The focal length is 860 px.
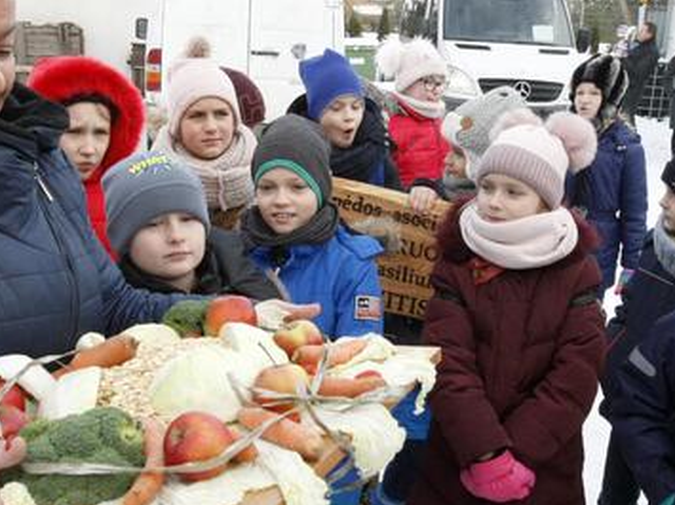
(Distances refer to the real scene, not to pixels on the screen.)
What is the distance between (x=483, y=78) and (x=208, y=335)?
33.7 ft

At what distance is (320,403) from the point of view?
4.42 ft

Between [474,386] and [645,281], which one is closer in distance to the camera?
[474,386]

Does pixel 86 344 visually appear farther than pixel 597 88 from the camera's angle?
No

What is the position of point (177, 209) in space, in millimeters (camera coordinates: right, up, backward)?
(-429, 112, -2321)

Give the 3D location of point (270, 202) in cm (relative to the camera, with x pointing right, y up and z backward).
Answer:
(-21, 16, -276)

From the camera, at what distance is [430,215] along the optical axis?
3.20 m

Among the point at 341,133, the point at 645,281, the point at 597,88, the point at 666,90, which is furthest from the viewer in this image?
the point at 666,90

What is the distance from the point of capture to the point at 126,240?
236 cm

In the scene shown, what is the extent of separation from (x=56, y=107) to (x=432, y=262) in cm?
198

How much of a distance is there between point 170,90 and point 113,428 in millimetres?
2447

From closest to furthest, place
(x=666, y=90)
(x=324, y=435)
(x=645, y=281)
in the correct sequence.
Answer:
(x=324, y=435)
(x=645, y=281)
(x=666, y=90)

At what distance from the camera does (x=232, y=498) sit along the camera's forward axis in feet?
3.59

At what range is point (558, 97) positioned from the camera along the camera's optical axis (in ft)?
37.8

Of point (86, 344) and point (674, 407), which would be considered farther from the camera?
point (674, 407)

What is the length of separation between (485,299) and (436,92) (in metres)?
2.64

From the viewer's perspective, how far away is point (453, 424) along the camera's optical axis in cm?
243

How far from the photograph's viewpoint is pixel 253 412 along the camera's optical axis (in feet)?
4.17

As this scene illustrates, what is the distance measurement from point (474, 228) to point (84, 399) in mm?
1603

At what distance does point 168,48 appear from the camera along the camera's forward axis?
8417mm

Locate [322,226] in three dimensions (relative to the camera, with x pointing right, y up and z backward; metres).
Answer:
(-0.05, 0.08, -2.73)

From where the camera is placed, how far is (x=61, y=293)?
4.48 ft

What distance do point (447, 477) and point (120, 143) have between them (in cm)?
159
